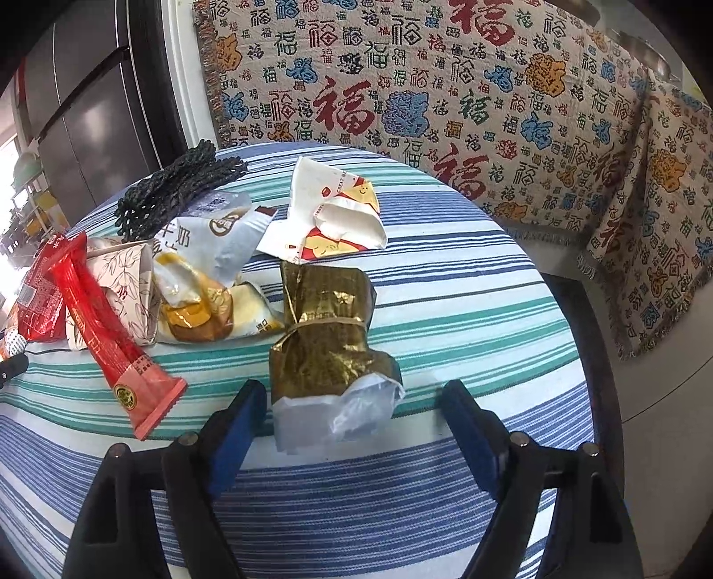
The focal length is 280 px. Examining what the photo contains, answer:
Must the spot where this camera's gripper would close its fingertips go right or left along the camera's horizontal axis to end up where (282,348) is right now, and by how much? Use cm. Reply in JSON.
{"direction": "left", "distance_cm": 2.7}

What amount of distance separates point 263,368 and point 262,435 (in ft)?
0.112

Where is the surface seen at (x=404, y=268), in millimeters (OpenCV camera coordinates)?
(34, -25, 170)

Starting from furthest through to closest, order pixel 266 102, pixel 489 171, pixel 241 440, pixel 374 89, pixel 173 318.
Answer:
pixel 489 171
pixel 266 102
pixel 374 89
pixel 173 318
pixel 241 440

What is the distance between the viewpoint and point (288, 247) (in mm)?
171

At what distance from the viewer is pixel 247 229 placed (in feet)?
0.332

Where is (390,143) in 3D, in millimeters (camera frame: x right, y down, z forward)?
(77, -323, 464)

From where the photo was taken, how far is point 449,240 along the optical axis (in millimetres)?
189

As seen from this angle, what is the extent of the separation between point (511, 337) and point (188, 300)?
0.170 m

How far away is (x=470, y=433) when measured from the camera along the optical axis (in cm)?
8.2

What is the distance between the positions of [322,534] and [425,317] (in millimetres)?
119

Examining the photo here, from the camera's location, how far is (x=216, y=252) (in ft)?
0.340

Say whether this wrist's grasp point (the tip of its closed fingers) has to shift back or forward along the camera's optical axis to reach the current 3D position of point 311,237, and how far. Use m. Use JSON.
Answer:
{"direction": "forward", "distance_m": 0.048}

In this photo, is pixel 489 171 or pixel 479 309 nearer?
pixel 479 309

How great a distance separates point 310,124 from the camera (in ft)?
1.486

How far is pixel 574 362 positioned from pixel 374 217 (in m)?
0.160

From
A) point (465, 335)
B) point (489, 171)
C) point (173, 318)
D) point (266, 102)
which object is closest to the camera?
point (173, 318)

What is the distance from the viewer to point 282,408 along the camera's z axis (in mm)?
83

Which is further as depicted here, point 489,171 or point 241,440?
point 489,171

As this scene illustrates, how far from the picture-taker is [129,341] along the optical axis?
0.107 meters

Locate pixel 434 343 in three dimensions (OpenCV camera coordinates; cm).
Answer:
(4.3, 1.9, 13.6)

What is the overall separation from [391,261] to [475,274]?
0.187 ft

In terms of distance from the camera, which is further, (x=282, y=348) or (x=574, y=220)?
(x=574, y=220)

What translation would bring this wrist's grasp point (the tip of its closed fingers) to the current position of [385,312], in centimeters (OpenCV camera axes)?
(1.7, -3.4, 1.9)

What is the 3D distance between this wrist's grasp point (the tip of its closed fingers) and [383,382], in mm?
44

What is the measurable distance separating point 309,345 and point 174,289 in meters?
0.069

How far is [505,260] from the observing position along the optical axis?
178 millimetres
